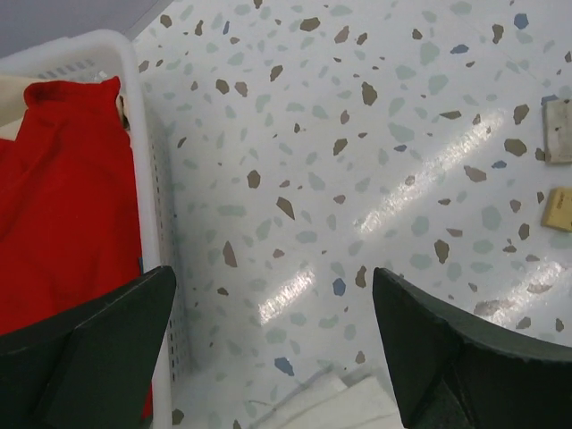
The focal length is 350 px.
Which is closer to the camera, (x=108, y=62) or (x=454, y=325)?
(x=454, y=325)

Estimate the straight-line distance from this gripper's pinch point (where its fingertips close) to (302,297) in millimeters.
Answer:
186

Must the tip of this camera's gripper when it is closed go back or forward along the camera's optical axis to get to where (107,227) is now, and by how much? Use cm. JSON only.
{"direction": "forward", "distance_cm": 9.3}

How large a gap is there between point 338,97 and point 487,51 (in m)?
0.14

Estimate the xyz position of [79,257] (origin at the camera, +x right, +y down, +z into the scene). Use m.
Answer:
(-0.143, 0.027, 0.232)

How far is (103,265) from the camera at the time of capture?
0.773 feet

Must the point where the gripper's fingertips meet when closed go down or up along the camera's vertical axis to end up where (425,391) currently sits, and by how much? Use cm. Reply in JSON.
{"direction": "down", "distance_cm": 2.2}

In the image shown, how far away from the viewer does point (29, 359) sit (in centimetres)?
6.5

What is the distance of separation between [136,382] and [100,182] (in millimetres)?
184

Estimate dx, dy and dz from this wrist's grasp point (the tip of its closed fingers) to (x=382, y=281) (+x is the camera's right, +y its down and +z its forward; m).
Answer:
(0.043, 0.000, -0.016)

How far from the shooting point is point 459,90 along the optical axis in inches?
12.57

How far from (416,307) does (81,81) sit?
0.35 metres

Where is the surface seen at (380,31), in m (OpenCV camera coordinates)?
(0.088, -0.185, 0.345)

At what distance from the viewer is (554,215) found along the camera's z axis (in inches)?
10.89

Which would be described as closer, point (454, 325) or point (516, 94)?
point (454, 325)

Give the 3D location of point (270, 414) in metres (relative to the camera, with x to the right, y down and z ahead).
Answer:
(-0.020, 0.181, 0.318)

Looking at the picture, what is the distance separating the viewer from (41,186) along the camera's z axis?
24.3cm

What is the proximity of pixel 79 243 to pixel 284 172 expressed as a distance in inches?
7.41

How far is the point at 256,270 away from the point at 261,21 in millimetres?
269

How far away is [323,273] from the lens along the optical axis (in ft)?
1.07

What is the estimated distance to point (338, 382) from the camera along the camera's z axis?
11.58 inches

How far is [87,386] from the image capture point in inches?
3.28

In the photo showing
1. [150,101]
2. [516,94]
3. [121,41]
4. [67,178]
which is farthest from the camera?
[150,101]

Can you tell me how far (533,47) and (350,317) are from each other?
29.3 cm

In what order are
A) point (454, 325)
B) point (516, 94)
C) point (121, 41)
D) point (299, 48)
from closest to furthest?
point (454, 325)
point (121, 41)
point (516, 94)
point (299, 48)

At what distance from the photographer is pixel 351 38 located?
351 millimetres

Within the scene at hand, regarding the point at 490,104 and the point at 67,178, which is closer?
the point at 67,178
